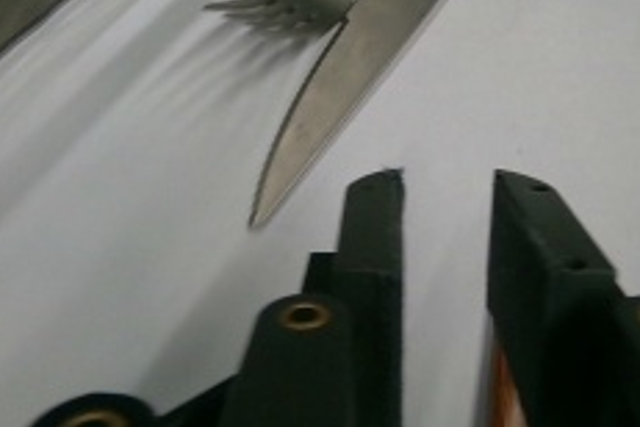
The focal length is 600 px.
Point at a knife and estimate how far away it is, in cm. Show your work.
Pixel: (392, 9)
Opposite edges: (358, 1), (408, 41)
Span in pixels = √((408 − 358)² + (41 − 1)²) = 64 px
Physical span ≈ 2.0 cm
Depth = focal length × physical span ÷ span in pixels = 600 × 2.0 ÷ 64 = 18.8 cm
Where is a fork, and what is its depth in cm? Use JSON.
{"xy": [306, 1], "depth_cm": 18.2}
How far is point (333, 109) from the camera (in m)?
0.17
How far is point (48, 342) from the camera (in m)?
0.13
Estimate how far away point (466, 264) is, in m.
0.15
